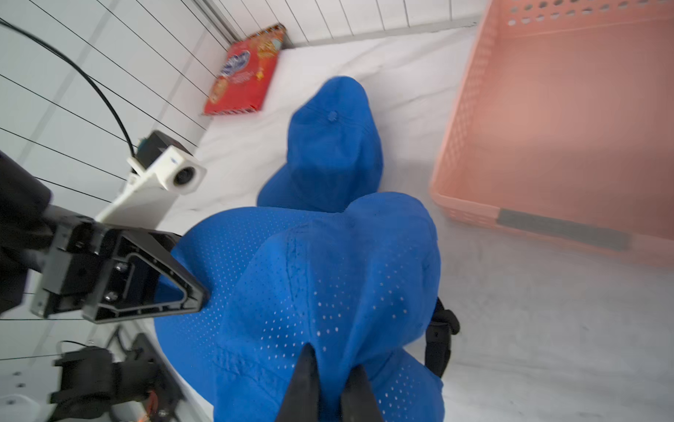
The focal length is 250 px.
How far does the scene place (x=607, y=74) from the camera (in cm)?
29.6

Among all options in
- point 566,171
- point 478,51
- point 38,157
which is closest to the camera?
point 566,171

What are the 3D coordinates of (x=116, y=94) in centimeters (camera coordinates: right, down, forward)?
(-51.3, -25.3, 55.9)

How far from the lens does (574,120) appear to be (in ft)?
0.971

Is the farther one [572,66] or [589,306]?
[572,66]

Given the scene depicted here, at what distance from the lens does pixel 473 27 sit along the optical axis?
405 mm

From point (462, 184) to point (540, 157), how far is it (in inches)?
3.29

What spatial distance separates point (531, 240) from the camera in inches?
10.98

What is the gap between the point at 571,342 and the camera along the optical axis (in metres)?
0.239

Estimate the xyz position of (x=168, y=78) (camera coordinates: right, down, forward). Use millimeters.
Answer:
(-442, -323, 635)

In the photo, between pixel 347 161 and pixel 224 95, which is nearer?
pixel 347 161

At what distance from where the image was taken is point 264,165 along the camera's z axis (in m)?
0.531

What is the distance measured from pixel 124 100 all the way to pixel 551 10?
0.814 meters

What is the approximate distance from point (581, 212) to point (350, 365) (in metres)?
0.317

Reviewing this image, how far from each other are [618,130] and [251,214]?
386 mm

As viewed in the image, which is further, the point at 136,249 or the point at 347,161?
the point at 347,161

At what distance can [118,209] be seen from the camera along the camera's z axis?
17.1cm

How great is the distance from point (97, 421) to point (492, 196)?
0.837 m

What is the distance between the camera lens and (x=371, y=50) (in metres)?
0.495

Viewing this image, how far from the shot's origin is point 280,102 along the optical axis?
57.9 centimetres

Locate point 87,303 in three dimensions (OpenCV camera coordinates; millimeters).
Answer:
(-174, 60, 165)

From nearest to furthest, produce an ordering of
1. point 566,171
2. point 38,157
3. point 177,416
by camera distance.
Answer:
point 566,171
point 177,416
point 38,157

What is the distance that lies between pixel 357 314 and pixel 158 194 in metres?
0.177
